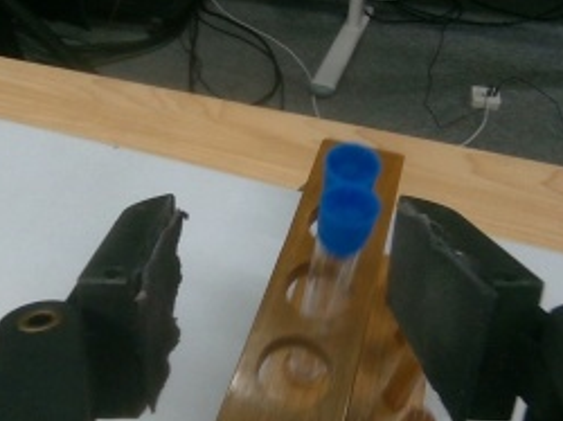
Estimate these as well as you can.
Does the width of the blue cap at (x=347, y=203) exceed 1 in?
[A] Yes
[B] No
B
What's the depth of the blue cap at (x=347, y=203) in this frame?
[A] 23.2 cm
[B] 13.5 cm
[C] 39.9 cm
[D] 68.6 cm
B
